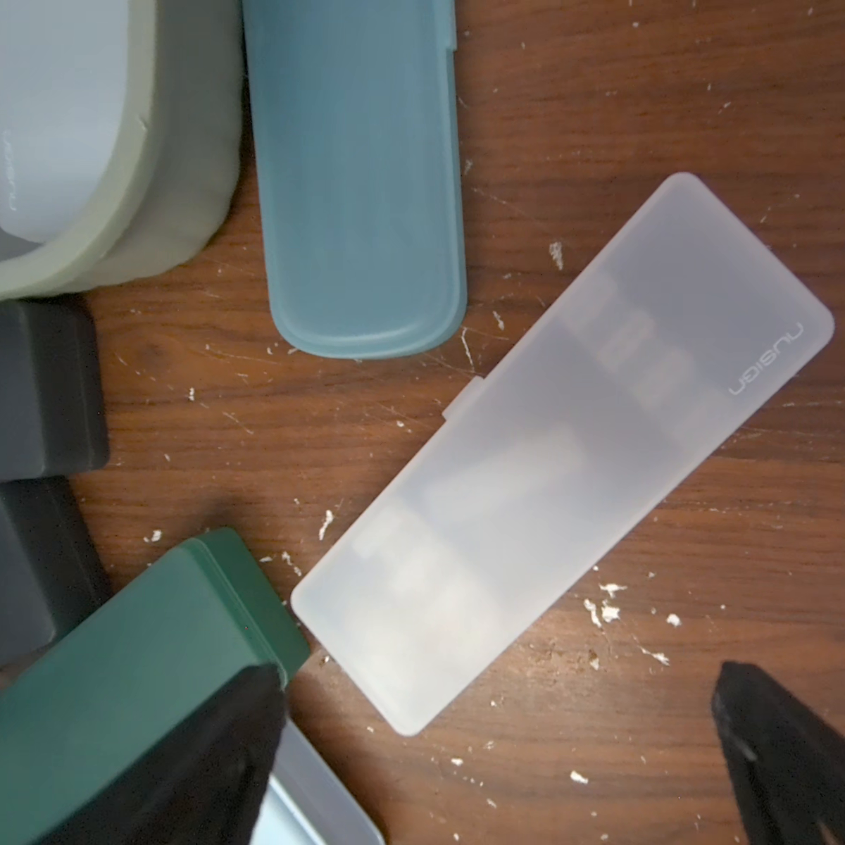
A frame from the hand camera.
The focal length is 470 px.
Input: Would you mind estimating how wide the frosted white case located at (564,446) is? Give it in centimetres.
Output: 7.1
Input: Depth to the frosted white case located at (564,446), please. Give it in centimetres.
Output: 16.4
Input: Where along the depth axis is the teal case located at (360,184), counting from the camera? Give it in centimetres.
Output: 17.3
